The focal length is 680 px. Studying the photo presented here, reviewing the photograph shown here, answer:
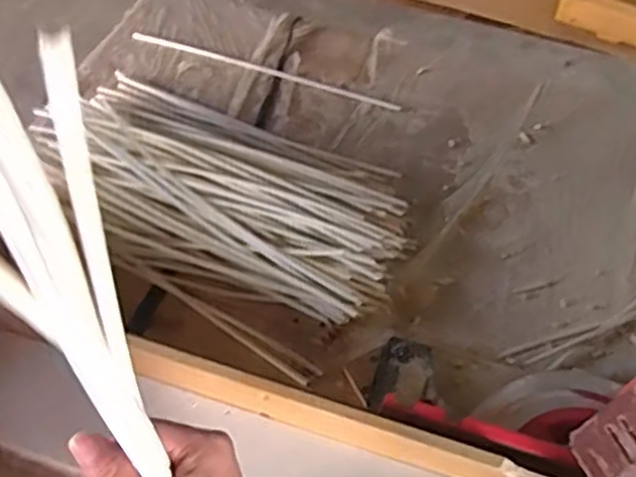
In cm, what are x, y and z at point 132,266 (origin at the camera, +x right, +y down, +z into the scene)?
(-22.8, 3.4, 83.5)

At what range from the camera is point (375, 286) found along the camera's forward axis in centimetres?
83.1

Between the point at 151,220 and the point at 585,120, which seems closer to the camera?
the point at 151,220

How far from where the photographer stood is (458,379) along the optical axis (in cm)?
77.1

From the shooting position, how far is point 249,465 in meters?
0.597

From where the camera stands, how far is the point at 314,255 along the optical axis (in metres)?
0.830

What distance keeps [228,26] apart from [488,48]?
1362 mm

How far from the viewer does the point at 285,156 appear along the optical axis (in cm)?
95.2

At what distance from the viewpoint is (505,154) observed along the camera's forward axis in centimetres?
102.7

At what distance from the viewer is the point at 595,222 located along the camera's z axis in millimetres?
952

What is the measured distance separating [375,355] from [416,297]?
4.92 inches

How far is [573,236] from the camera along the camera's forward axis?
93.6 centimetres

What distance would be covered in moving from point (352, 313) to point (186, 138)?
355 millimetres

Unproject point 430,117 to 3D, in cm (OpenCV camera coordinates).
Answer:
(17.6, -19.0, 106.6)

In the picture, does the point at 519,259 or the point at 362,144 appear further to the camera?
the point at 362,144

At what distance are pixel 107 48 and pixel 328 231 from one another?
55.8 cm

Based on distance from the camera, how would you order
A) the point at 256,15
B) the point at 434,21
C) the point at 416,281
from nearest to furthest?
1. the point at 416,281
2. the point at 256,15
3. the point at 434,21

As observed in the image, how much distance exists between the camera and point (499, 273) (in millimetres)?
896

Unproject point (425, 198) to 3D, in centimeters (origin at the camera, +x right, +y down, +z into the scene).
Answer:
(15.1, -5.6, 95.7)

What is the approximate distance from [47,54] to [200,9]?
3.667 feet

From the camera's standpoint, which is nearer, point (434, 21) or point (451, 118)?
point (451, 118)

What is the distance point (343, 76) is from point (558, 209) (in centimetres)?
39.8

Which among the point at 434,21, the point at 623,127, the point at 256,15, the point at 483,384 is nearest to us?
the point at 483,384
